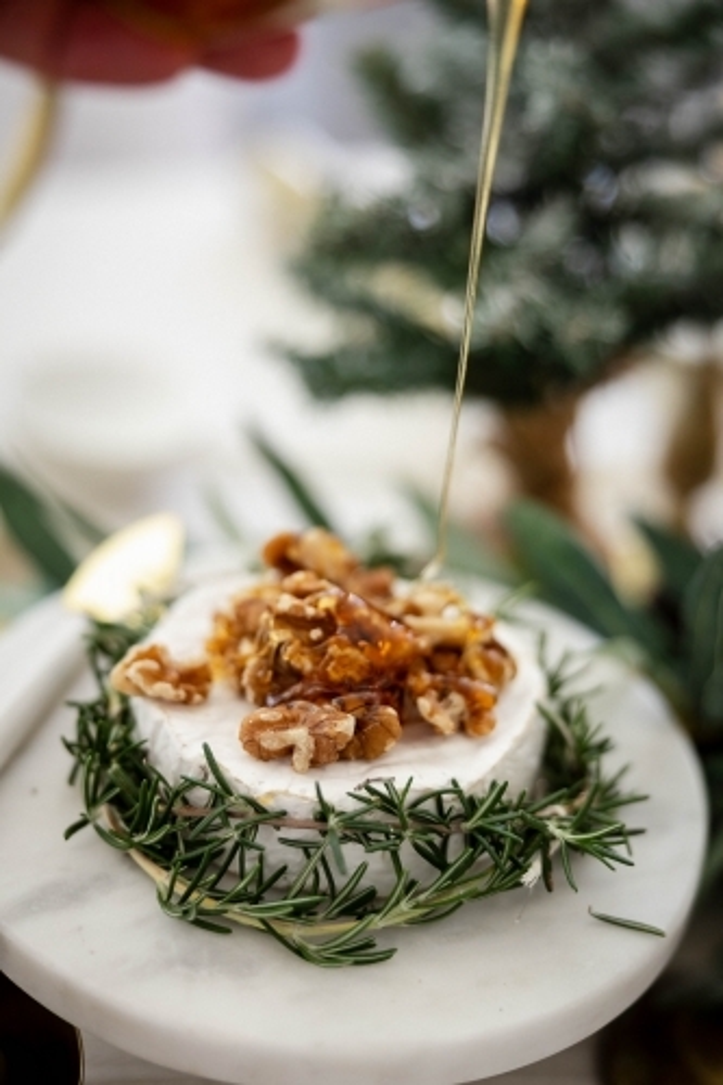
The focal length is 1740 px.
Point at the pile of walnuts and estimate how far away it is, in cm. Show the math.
Pixel: (339, 656)
Edge pixels: (127, 656), (513, 665)
Size in pixels = sqrt((513 - 127)^2 + (665 - 656)^2) = 386 px
Real size ≈ 10.3 cm
Distance = focal length * real size / size in pixels = 1740 * 10.3 / 386 = 46.4 cm
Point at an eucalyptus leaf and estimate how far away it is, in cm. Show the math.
Pixel: (576, 578)
Edge pixels: (509, 511), (663, 654)
Size in pixels = sqrt((663 - 509)^2 + (654 - 511)^2) = 210 px
Real size ≈ 7.4 cm
Distance = focal length * real size / size in pixels = 1740 * 7.4 / 210 = 61.3 cm
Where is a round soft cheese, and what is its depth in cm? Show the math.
Pixel: (337, 777)
Edge pixels: (137, 717), (537, 769)
Size in pixels = sqrt((537 - 137)^2 + (769 - 717)^2) = 403 px
Real size ≈ 10.6 cm
Distance = focal length * real size / size in pixels = 1740 * 10.6 / 403 = 45.8 cm
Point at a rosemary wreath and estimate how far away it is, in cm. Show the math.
Pixel: (381, 823)
Edge pixels: (77, 823), (628, 840)
Size in pixels = sqrt((628 - 77)^2 + (840 - 823)^2) = 551 px
Real size ≈ 13.9 cm
Distance = focal length * real size / size in pixels = 1740 * 13.9 / 551 = 43.9 cm
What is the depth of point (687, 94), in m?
0.675
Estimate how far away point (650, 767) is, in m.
0.510
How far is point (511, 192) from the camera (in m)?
0.680
